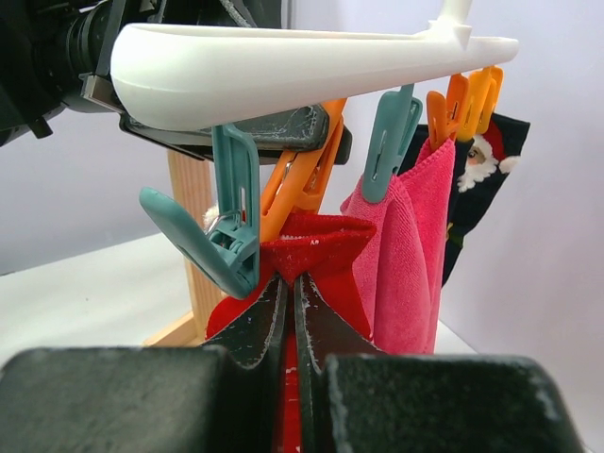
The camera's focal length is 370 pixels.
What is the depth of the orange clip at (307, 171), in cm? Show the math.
Physical size ≈ 2.0 cm
Edges: (277, 162), (327, 178)
Size in pixels = √((327 − 277)² + (178 − 162)²) = 52 px
Distance from the camera = focal length × physical size / size in pixels = 370 × 2.0 / 52 = 14.2 cm
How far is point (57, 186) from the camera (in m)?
0.735
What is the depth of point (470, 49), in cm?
20.9
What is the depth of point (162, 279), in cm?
71.3
